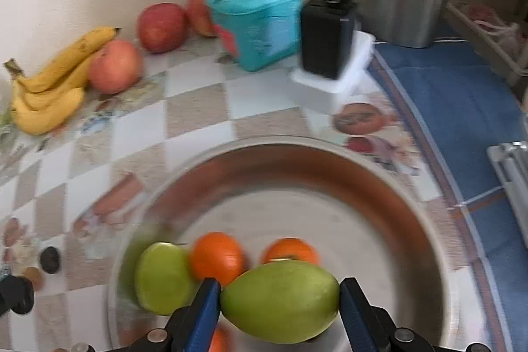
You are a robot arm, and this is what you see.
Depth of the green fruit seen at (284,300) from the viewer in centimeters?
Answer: 9.7
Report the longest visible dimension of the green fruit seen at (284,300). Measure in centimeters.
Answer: 4.9
